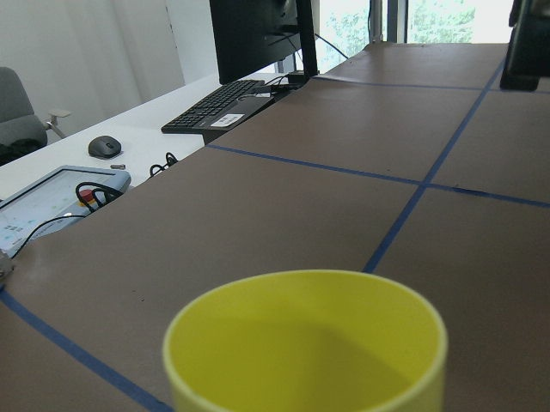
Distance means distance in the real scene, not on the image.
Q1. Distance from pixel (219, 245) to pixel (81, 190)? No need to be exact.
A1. 15 inches

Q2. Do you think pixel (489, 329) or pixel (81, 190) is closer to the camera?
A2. pixel (489, 329)

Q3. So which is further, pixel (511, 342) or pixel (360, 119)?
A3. pixel (360, 119)

